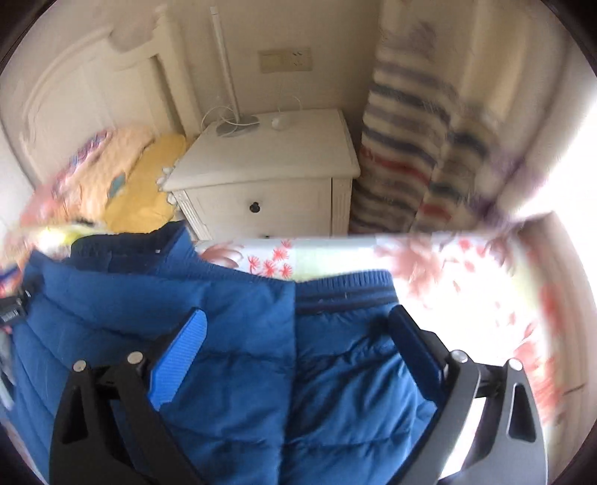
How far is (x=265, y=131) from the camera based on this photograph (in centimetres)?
66.4

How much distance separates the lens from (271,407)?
98mm

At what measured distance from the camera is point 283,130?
0.656 meters

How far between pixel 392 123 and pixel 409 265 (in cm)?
44.2

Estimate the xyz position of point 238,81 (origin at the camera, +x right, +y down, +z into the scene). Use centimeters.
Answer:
(-21.4, -59.5, 65.4)

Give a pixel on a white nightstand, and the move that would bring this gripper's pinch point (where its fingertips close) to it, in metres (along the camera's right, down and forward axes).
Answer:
[269, 175], offset (-0.071, -0.211, 0.414)

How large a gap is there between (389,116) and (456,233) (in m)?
0.401

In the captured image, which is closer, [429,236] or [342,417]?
[342,417]

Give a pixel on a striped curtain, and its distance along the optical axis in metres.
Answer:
(410,149), 0.491 metres

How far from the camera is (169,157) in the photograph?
66.6 cm

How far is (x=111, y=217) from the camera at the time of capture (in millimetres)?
549

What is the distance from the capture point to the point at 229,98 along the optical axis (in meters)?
0.708

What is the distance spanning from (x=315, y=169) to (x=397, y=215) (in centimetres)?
31.7

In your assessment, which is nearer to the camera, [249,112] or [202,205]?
[202,205]

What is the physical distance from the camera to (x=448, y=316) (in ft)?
0.512

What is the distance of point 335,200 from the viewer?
59.9 cm

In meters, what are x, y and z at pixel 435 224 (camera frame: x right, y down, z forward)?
(0.318, -0.054, 0.467)

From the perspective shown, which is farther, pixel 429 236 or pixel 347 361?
pixel 429 236

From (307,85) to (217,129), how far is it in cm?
35.5
